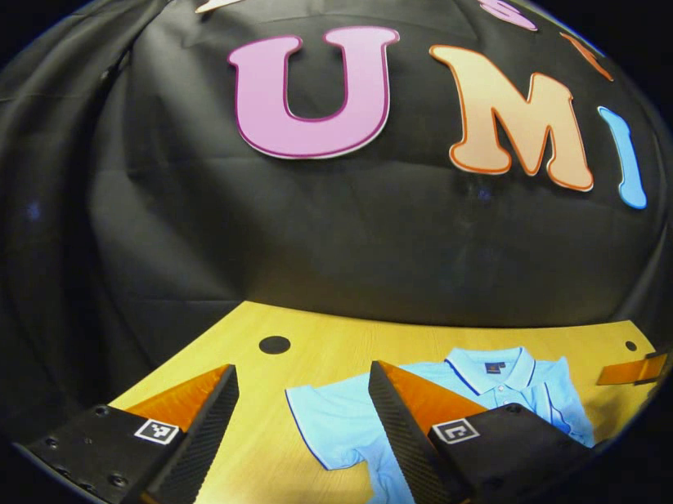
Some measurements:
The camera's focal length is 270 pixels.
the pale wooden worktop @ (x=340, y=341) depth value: 40.4 centimetres
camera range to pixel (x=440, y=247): 40.3 centimetres
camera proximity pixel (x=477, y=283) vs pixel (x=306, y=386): pixel (x=306, y=386)
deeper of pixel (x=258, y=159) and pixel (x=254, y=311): pixel (x=254, y=311)
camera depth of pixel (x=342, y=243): 42.3 centimetres
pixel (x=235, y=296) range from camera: 49.6 centimetres
